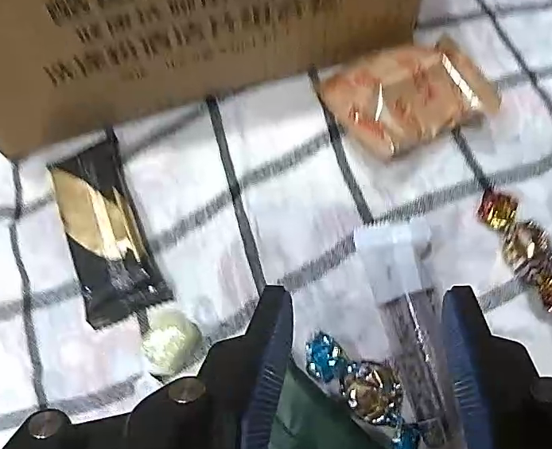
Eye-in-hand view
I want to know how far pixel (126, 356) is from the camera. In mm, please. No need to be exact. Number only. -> 207
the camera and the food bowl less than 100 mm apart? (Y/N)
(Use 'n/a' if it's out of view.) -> n/a
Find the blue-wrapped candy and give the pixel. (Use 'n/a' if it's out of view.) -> (365, 387)
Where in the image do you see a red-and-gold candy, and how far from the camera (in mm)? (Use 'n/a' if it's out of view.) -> (524, 251), 199 mm
